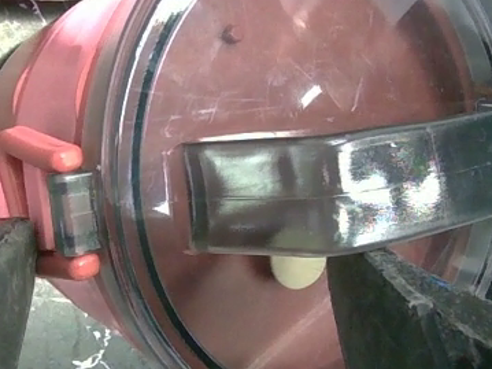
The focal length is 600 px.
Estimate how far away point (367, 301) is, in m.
0.113
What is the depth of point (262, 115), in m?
0.155
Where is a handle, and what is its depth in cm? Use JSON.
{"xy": [335, 195], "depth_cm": 11.7}
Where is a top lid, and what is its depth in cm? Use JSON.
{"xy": [307, 32], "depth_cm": 16.3}
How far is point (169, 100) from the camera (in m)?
0.137
